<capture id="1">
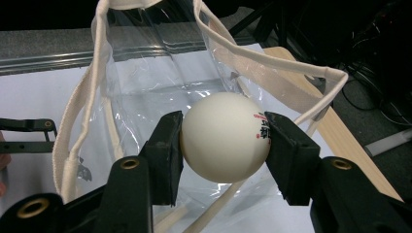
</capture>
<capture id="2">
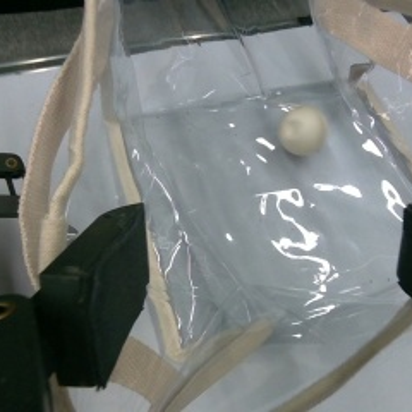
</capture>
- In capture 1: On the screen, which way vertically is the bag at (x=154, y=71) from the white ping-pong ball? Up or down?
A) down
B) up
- B
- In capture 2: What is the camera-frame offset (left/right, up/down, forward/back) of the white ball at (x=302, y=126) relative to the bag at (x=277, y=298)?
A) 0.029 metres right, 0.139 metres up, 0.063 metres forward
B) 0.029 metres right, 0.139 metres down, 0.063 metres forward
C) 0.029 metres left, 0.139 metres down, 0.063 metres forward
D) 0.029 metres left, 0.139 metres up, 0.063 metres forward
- A
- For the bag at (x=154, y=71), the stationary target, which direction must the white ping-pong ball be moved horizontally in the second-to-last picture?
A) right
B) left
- B
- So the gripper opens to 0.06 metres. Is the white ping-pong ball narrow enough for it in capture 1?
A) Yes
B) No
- A
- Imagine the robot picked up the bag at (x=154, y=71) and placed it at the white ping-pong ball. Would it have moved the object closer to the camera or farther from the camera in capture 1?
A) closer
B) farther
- A
